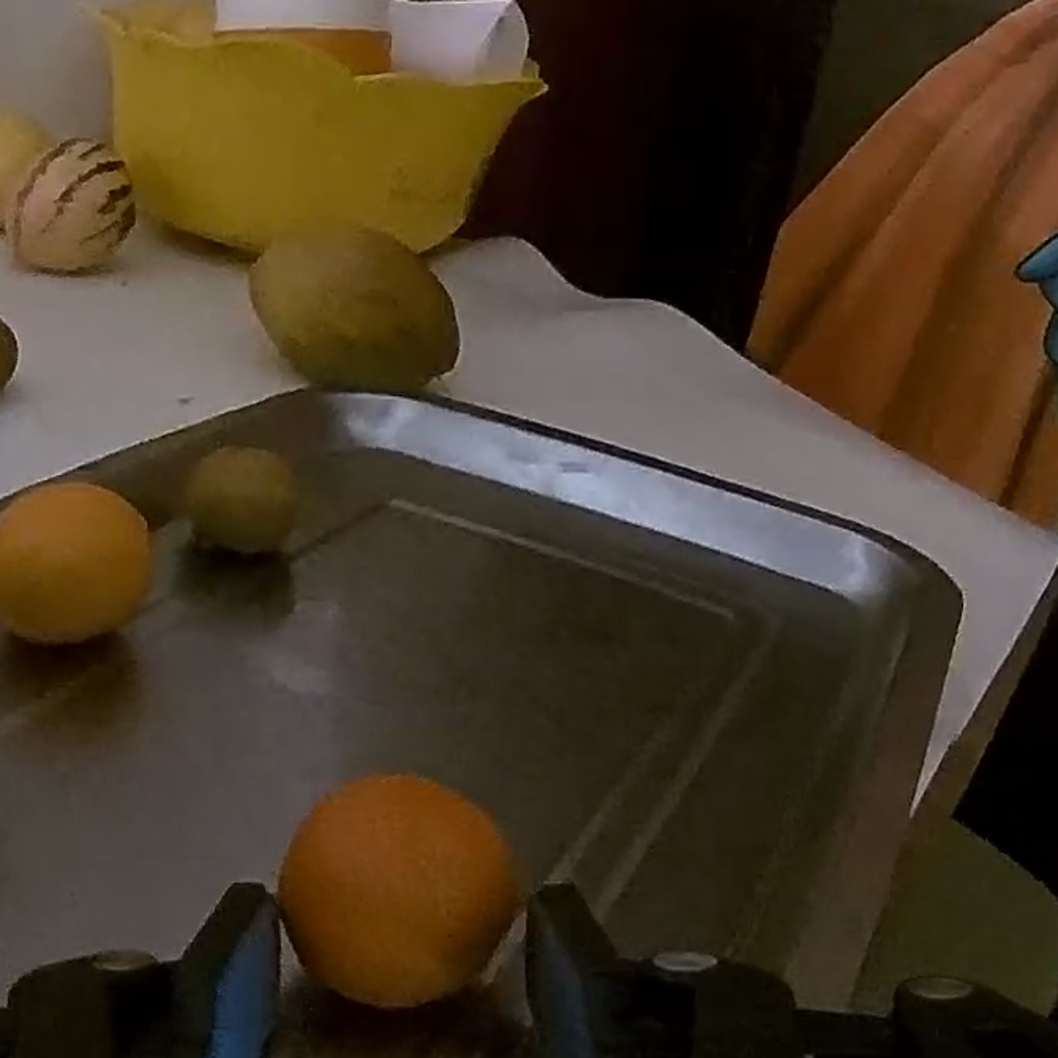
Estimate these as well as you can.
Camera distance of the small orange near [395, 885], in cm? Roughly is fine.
14 cm
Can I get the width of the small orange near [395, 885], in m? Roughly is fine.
0.03 m
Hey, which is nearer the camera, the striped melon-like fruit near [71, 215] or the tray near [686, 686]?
The tray
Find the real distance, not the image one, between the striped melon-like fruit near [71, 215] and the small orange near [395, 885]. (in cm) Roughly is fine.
37 cm
